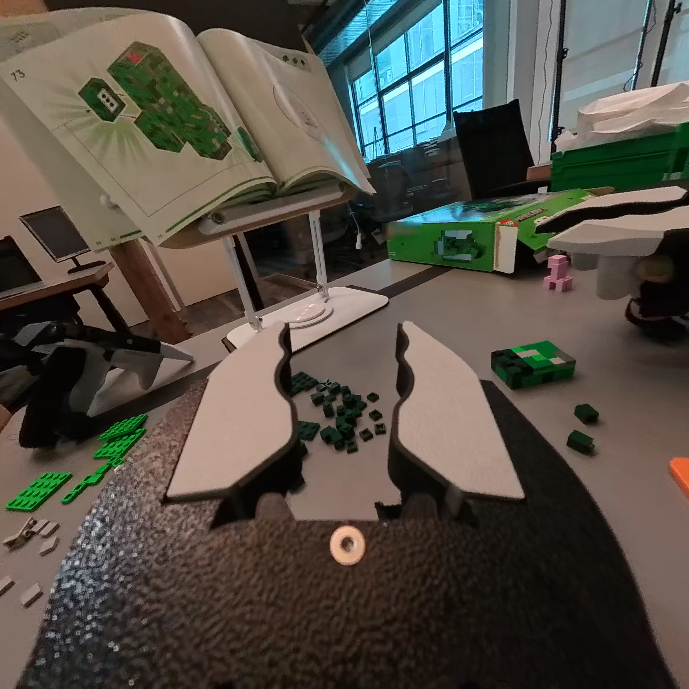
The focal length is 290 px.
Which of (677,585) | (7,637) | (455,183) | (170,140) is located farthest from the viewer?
(455,183)

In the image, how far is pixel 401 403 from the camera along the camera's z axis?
0.087 m

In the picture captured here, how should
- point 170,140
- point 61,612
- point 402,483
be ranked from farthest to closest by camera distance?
1. point 170,140
2. point 402,483
3. point 61,612

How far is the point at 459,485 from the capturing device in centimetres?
6.3

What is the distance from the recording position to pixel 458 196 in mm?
3605

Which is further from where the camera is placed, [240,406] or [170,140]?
[170,140]

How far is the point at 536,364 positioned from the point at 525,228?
27.5 cm

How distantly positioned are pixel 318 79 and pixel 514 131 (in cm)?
141.5

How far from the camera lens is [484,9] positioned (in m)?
3.149

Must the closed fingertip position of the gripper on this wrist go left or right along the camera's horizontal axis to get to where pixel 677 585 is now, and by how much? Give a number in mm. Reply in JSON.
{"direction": "right", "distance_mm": 133}

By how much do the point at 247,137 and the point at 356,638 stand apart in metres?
0.392

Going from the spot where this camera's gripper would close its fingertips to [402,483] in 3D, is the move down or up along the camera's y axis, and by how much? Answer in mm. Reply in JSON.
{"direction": "down", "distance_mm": 45}

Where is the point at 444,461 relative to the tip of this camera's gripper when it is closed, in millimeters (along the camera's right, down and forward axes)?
(24, 36, -76)

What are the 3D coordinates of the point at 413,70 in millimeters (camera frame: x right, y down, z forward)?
(1020, -4031, 4247)

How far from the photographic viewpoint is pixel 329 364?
0.321 meters

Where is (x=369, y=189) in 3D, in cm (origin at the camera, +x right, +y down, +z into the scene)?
(3.6, -22.3, 41.5)

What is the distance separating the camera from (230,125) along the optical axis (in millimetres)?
302

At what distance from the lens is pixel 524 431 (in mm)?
75

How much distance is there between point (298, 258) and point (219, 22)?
3793 millimetres

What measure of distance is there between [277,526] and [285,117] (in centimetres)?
40.0

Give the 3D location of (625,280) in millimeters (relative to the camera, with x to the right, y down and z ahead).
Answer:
(196, -45, 202)

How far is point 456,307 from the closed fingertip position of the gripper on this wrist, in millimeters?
275

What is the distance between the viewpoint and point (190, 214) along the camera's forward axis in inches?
11.07

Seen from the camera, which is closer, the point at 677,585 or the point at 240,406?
the point at 240,406

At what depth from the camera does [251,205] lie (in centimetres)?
32.2

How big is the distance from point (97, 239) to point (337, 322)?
0.267m

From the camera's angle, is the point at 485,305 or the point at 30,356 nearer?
the point at 485,305
